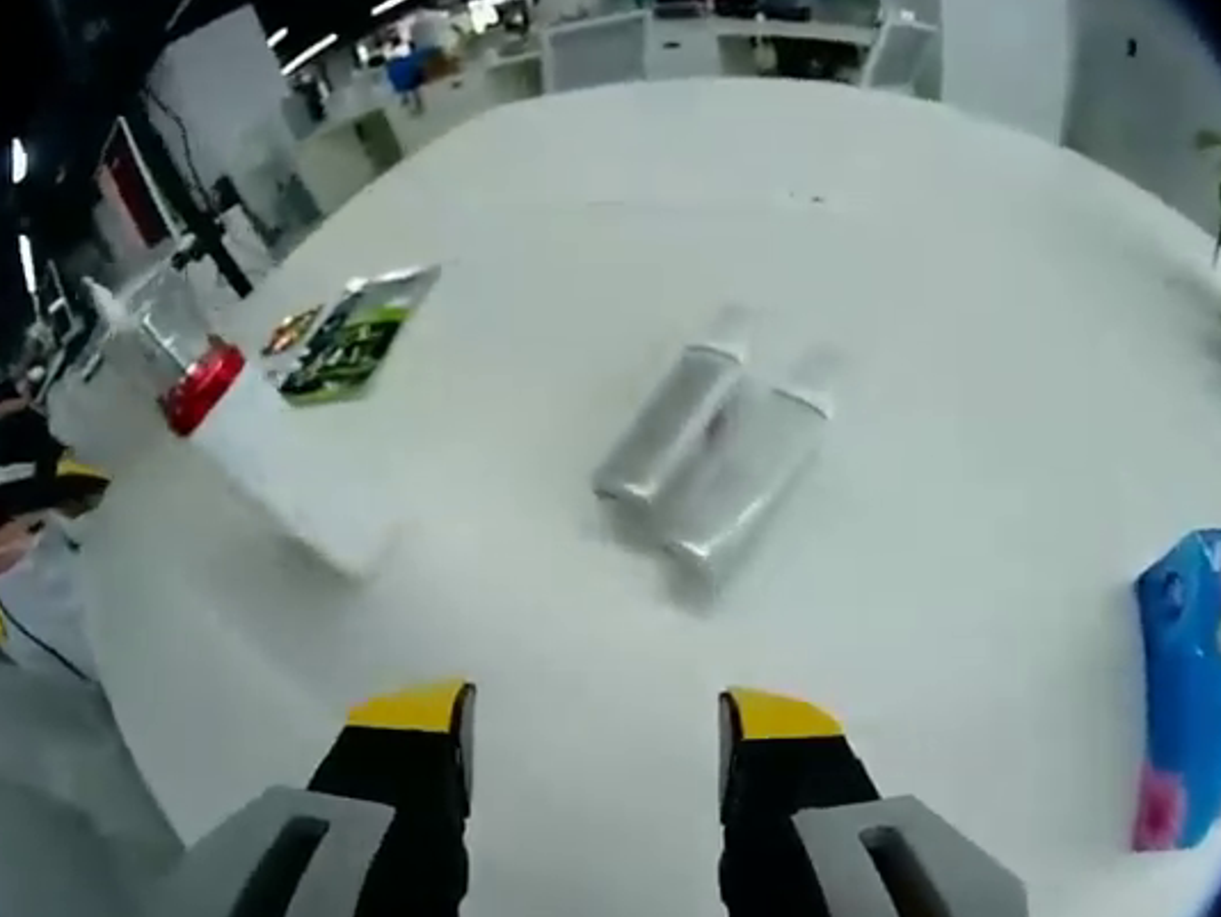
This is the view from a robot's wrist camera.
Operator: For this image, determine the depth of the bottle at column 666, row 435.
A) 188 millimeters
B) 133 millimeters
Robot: A)
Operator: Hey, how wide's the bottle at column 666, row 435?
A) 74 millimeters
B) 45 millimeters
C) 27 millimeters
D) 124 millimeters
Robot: C)
